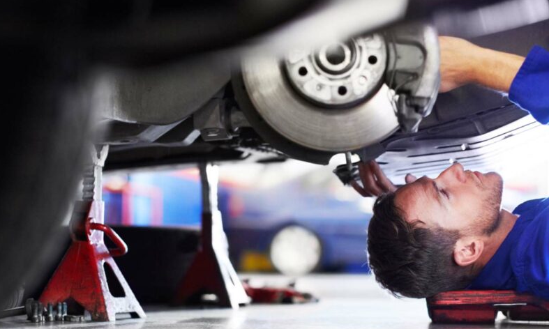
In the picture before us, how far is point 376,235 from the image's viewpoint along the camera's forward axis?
1666 mm

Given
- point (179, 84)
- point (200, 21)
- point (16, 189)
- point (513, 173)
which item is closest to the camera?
point (200, 21)

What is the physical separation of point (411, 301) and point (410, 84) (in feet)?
5.55

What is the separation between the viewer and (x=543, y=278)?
138cm

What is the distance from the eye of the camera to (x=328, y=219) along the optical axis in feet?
18.5

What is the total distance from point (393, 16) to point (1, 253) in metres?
0.33

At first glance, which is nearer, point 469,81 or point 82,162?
point 82,162

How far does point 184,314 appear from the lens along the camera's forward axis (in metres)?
1.92

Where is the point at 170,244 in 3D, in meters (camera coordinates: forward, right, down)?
(2.37, -0.34, 0.26)

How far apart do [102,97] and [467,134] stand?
0.88 m

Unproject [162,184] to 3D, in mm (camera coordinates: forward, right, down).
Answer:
(4993, -762, 136)

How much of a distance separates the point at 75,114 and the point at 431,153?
142 centimetres

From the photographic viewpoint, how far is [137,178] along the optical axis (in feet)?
15.6

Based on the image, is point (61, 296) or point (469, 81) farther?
point (61, 296)

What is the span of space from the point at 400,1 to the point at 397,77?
0.76 m

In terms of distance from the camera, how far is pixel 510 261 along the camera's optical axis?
1.51m

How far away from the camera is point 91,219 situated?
1.73 m

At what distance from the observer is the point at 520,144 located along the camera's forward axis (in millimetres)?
1812

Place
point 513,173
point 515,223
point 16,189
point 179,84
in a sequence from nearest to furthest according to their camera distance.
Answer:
point 16,189
point 179,84
point 515,223
point 513,173

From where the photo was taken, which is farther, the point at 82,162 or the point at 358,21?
the point at 82,162

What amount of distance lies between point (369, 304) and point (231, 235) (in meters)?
3.26

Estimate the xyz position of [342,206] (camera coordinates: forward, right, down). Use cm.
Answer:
(554, 52, 32)

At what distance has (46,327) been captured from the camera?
148 cm
